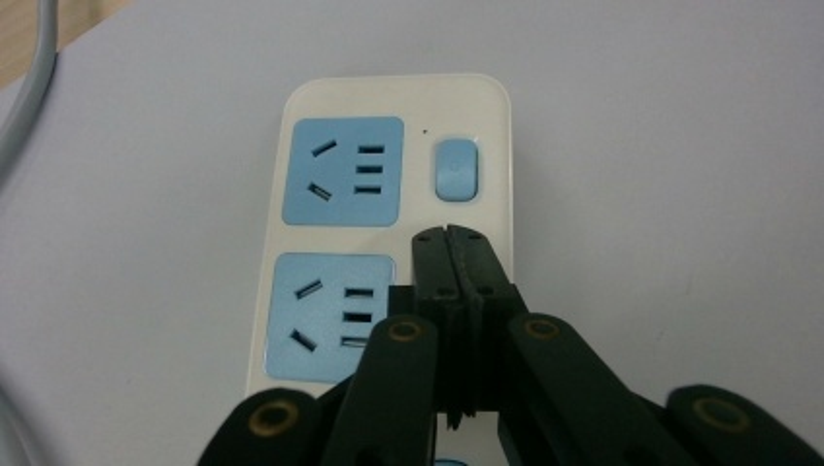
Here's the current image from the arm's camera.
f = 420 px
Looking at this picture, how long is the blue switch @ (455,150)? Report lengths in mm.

Around 18 mm.

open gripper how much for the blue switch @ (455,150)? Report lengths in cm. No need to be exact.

Around 1 cm.

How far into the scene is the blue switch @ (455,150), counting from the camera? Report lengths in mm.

Around 118 mm.

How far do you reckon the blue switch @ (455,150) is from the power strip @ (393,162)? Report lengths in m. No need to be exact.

Around 0.02 m.

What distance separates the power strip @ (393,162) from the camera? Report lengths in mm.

Around 121 mm.

